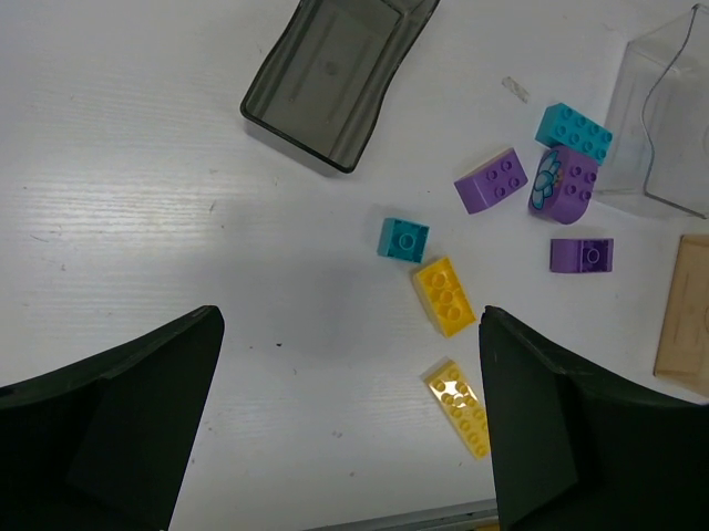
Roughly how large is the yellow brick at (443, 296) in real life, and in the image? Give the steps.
Actual span ≈ 6.3 cm
Opposite edges: (428, 265), (460, 330)
Span in pixels = sqrt((460 - 428)^2 + (330 - 265)^2) = 72 px
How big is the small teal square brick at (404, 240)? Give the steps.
Actual span ≈ 3.6 cm
Opposite edges: (382, 235), (425, 245)
Span in pixels = sqrt((425 - 382)^2 + (245 - 235)^2) = 44 px
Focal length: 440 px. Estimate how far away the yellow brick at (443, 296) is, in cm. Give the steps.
Distance = focal length * actual span / span in pixels = 440 * 6.3 / 72 = 38.5 cm
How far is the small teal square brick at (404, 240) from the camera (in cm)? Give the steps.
Distance = focal length * actual span / span in pixels = 440 * 3.6 / 44 = 36.0 cm
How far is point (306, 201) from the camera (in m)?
0.339
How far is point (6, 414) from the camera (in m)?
0.063
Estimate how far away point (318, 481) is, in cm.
36.6
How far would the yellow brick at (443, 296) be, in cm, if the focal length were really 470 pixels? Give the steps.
Distance = focal length * actual span / span in pixels = 470 * 6.3 / 72 = 41.1 cm
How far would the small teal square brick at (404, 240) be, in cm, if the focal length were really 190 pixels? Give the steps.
Distance = focal length * actual span / span in pixels = 190 * 3.6 / 44 = 15.5 cm
